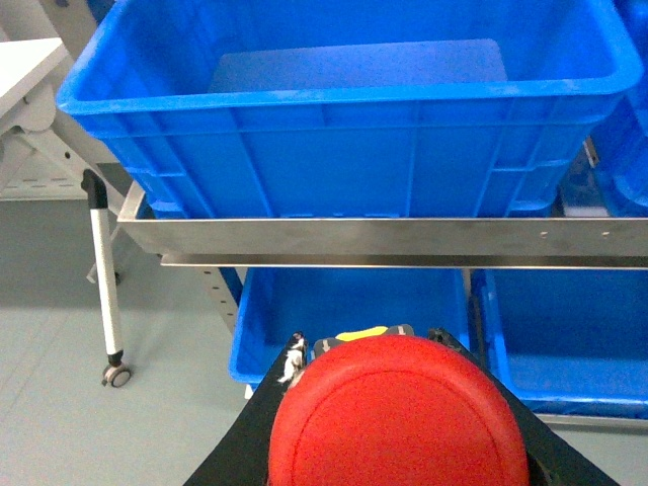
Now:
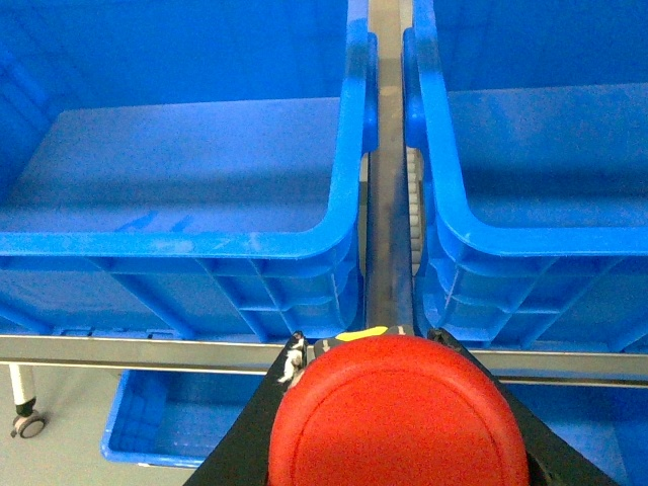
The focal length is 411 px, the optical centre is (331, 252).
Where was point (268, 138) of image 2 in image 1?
[422, 73]
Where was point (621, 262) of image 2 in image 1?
out of view
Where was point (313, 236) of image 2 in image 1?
[612, 80]
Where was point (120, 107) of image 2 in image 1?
[277, 50]
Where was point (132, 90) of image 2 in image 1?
[293, 33]
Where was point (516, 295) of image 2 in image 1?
out of view
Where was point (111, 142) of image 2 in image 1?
[276, 78]
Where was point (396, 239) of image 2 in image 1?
hidden
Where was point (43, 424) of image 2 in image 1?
[129, 375]
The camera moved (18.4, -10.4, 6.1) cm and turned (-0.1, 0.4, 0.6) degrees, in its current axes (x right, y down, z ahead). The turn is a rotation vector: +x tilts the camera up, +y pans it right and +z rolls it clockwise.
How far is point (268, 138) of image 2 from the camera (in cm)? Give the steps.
Same point in image 1: (422, 73)
Lens distortion: small
Corrected for the turn = (422, 73) rotated by (0.1, -0.4, -0.6) degrees = (417, 71)
Disparity in x = 417 - 268 = 149 px
Pixels from centre = 417 - 331 = 86 px
Depth = (focal length * move right - pixels from centre * move ahead) / disparity = (411 * 18.4 - 86 * 6.1) / 149 = (7562.4 - 524.6) / 149 = 7037.8 / 149 = 47.2 cm
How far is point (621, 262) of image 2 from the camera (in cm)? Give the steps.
Same point in image 1: out of view, so can't triangulate
Depth by eye ≈ 19.0 cm
